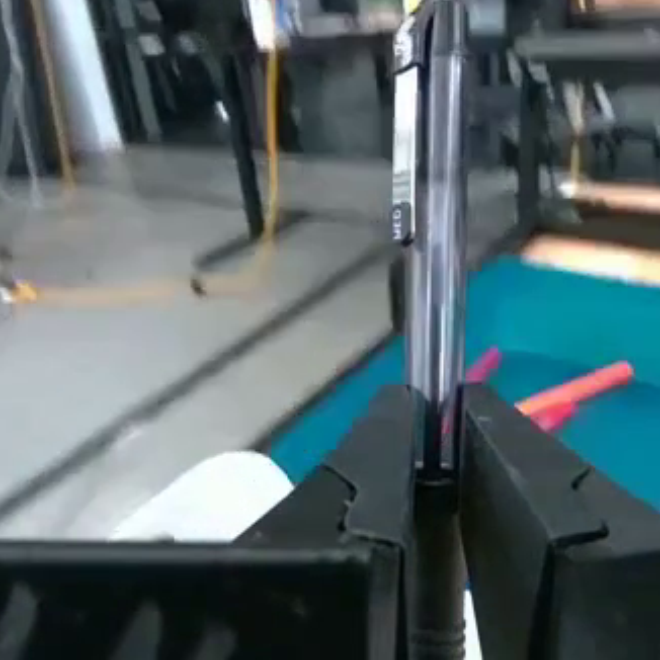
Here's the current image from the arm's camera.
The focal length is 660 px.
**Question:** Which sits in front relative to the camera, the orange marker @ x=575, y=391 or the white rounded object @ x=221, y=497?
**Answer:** the white rounded object

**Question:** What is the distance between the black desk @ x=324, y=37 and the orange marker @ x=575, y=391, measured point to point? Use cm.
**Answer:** roughly 186.8 centimeters

